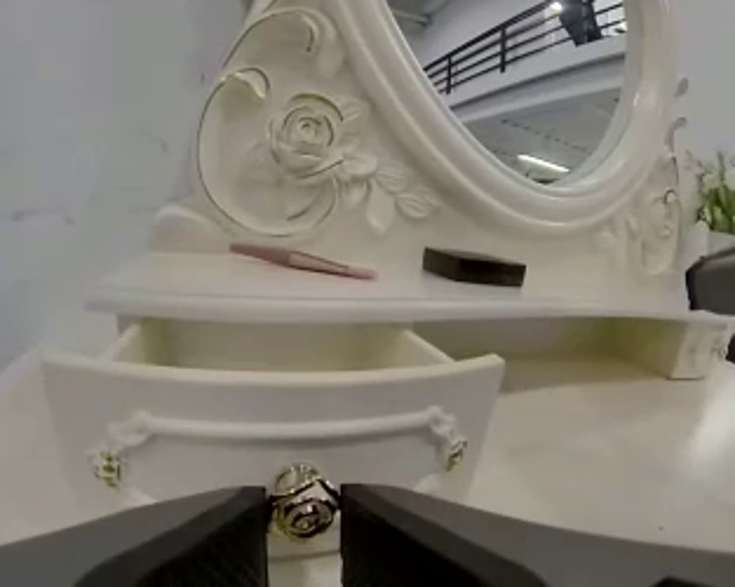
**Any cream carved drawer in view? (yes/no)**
Yes.

